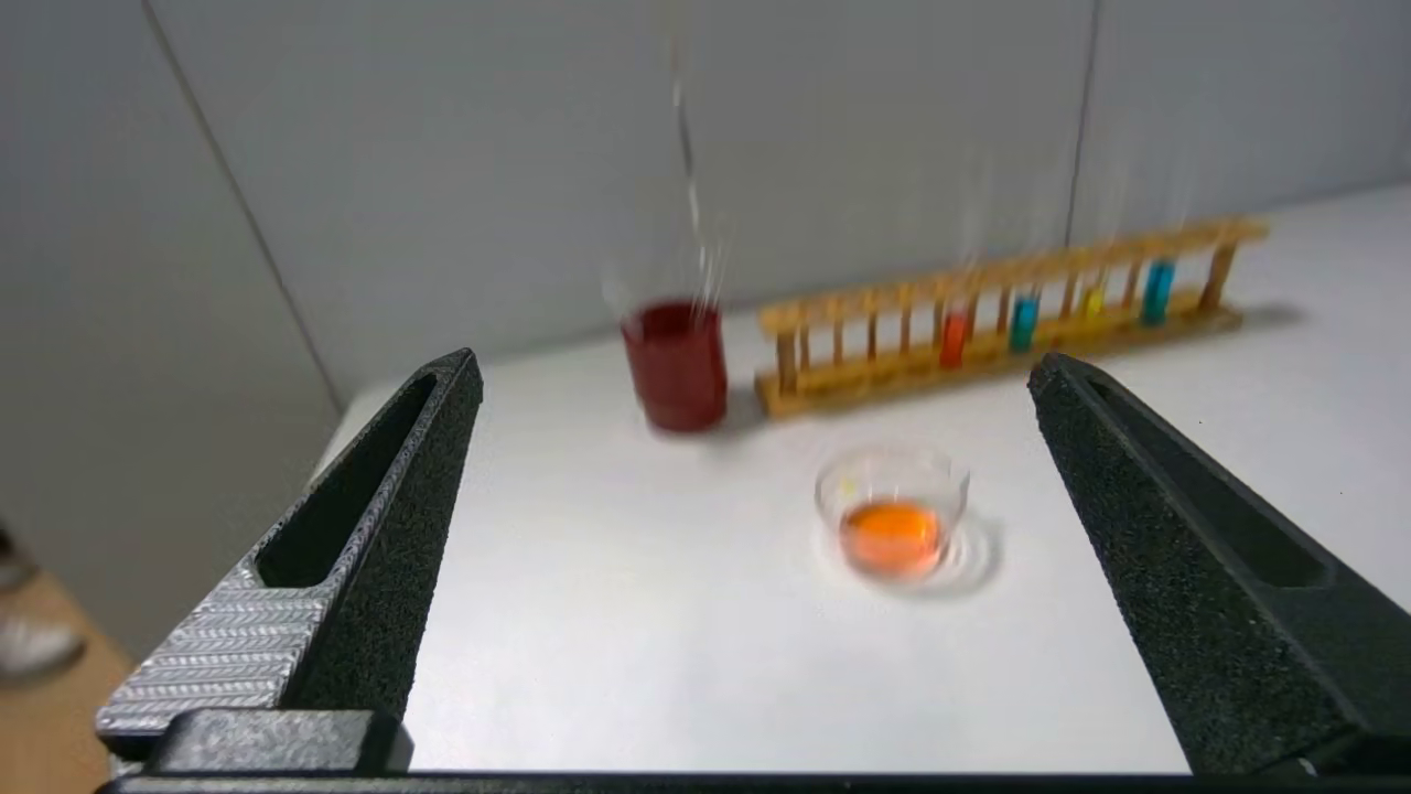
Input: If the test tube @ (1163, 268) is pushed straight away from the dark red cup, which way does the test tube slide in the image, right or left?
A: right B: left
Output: A
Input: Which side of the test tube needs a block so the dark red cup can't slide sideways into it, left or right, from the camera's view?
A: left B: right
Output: A
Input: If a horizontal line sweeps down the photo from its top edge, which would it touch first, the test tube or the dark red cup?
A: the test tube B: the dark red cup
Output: A
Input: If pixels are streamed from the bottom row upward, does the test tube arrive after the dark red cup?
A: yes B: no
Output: A
